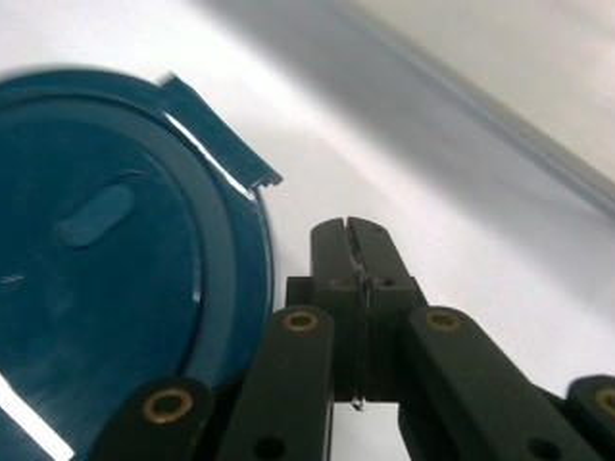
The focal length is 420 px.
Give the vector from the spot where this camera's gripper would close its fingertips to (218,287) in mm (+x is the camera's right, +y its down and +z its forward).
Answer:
(-30, 7, -16)

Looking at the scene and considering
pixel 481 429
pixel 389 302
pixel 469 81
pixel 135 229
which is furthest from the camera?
pixel 469 81

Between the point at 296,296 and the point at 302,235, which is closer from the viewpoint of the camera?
the point at 296,296

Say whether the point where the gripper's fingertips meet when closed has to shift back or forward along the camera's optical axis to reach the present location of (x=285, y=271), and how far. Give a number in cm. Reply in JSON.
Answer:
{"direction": "forward", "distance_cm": 7.7}

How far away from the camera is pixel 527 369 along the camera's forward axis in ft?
0.559

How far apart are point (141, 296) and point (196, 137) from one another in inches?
1.79

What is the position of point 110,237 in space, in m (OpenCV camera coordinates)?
(-0.048, 0.002, 0.101)

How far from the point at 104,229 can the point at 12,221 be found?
25 millimetres

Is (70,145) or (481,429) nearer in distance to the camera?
(481,429)

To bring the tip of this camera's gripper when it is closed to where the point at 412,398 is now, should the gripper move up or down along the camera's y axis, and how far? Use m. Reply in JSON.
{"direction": "down", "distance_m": 0.023}

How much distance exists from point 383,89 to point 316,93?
0.114 ft

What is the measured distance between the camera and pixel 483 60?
0.198 meters

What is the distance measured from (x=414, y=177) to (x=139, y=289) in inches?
5.57

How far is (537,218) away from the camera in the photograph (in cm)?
18.9

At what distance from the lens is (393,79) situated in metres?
0.216

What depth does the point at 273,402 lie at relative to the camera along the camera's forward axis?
5.4cm

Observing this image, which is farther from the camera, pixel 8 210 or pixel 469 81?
pixel 469 81

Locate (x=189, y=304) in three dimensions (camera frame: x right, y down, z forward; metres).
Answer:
(-0.027, 0.017, 0.095)

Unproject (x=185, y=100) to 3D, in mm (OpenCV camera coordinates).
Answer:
(-38, -41, 132)

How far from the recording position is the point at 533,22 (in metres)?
0.202

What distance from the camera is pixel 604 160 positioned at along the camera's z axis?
0.178 meters

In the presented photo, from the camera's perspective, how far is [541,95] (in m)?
0.190

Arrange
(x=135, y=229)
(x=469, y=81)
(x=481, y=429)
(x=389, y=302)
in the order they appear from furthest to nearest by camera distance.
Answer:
(x=469, y=81)
(x=135, y=229)
(x=389, y=302)
(x=481, y=429)

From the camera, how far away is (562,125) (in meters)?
0.184

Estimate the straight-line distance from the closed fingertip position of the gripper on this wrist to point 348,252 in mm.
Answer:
14

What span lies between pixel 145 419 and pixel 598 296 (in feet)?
0.625

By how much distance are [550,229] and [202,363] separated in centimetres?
16.5
